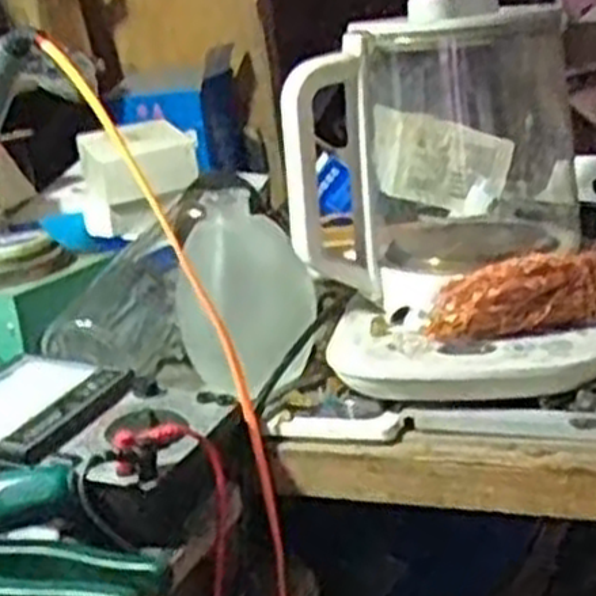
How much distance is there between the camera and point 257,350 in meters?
0.657

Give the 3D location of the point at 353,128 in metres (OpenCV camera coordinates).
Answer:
(0.036, -0.110, 0.661)

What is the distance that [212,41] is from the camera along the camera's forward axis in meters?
1.114

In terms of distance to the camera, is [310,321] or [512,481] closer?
[512,481]

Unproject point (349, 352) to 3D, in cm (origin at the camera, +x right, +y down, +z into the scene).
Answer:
(3.1, 3.2, 61.6)

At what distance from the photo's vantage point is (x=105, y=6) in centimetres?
110.4

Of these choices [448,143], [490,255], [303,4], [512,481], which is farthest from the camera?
[303,4]

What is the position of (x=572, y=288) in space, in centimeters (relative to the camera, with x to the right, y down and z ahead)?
(16.0, -0.6, 60.3)

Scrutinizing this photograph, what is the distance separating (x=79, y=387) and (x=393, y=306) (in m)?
0.204

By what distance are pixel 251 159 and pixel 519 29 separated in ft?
1.820

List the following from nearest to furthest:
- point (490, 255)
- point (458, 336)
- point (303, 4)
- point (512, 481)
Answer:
point (512, 481)
point (458, 336)
point (490, 255)
point (303, 4)

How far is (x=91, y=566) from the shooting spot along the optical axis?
0.502 m

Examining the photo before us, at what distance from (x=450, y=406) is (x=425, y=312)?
69 millimetres

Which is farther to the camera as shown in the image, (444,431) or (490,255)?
(490,255)

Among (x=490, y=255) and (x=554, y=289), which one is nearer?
(x=554, y=289)

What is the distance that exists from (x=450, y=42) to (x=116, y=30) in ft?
1.970

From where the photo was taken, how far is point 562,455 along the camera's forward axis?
549mm

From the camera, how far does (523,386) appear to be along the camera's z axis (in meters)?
0.578

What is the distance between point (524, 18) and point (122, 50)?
2.024 feet

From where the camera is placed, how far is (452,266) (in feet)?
2.152

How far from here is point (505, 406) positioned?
58.2 cm

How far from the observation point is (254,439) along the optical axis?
0.605 meters

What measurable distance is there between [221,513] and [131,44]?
0.700 metres
